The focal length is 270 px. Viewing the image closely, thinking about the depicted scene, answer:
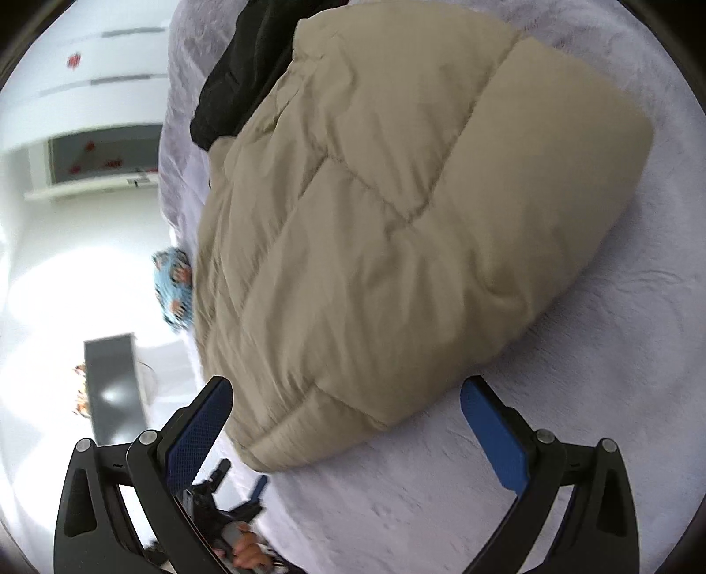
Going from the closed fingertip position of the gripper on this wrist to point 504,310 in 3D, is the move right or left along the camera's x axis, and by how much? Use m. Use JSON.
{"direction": "right", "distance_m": 0.053}

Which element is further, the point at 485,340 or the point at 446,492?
the point at 446,492

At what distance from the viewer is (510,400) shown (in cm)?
10.2

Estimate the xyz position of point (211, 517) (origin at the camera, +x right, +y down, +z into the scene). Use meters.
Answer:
(-0.169, 0.276, 0.233)

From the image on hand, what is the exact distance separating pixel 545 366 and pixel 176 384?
185.0 centimetres

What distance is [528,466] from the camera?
1.92 inches

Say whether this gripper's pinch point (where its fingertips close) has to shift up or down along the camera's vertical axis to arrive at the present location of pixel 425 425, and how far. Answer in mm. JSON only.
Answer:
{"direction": "down", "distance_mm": 37}

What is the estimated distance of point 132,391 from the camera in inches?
48.30

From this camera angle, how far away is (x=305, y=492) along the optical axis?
28.0cm

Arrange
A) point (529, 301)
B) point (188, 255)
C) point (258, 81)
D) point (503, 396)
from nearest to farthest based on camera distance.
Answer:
point (529, 301), point (503, 396), point (258, 81), point (188, 255)

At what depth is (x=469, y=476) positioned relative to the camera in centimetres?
11.4

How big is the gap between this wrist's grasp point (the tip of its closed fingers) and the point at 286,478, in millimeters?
302

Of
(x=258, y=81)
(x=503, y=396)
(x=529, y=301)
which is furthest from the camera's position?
(x=258, y=81)

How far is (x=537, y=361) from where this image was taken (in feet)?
0.304

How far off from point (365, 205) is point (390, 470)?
0.562 feet

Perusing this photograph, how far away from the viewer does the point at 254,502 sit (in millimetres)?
241

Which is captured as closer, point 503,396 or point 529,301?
point 529,301

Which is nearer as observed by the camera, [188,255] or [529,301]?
[529,301]

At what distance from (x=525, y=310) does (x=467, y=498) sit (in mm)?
112

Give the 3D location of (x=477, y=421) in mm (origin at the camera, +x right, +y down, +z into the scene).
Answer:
(48, 44, 83)

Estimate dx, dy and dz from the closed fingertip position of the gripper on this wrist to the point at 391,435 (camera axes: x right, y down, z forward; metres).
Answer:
(0.031, 0.054, 0.037)

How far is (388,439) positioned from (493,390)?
0.088m

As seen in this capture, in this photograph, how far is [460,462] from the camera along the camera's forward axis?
0.120 meters

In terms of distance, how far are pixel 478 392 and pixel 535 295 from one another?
39 millimetres

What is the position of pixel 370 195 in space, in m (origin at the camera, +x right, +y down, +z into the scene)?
(0.012, -0.046, 0.113)

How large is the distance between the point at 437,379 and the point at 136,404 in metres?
1.801

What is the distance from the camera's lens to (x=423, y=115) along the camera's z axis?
3.40 inches
